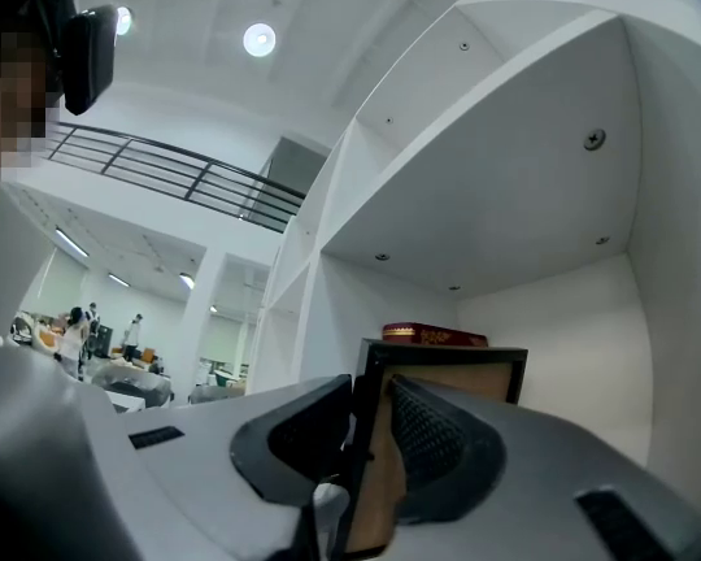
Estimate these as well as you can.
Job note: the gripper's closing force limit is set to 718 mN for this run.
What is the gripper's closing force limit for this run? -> 718 mN
How far is the spot at 368,125 to the spot seen at 430,334? Spell it out. -> Three hundred seventy-seven millimetres.
What's the range from the camera to the spot at 464,416? Spell it out. -> Fifty-seven millimetres.
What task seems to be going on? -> Placing or removing a framed item on a shelf
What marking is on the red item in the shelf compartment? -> A gold-coloured decorative pattern
Estimate how far from the lens the spot at 242,191 is. Spell it out. -> Two thousand four hundred forty-seven millimetres.
From the camera, how far is the spot seen at 430,334? Spell it out. -> One hundred eighty-two millimetres.
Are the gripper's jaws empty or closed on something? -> The jaws are closed on the edge of a dark-framed object.
